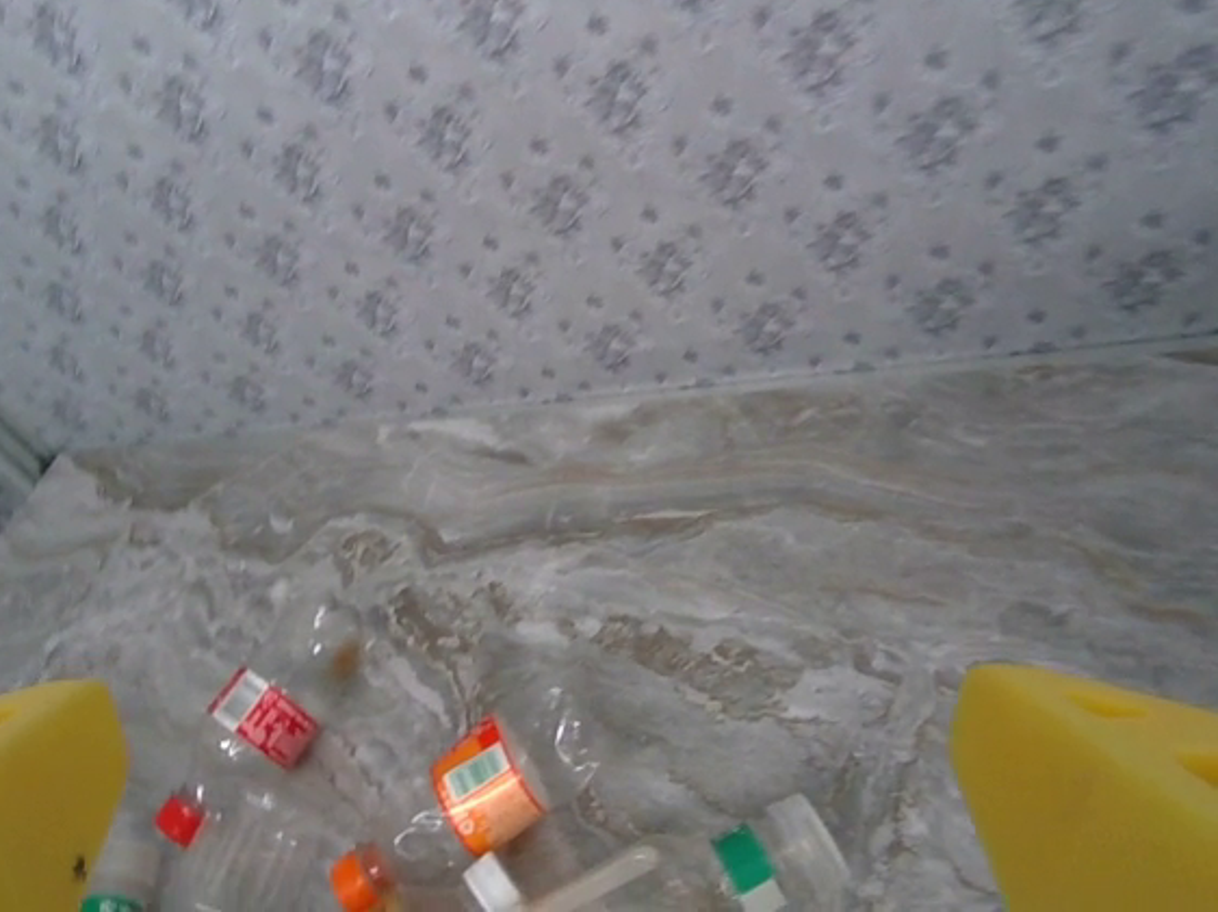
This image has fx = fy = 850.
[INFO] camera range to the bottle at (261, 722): 19 inches
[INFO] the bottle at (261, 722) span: 7 inches
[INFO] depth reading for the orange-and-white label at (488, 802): 16 inches
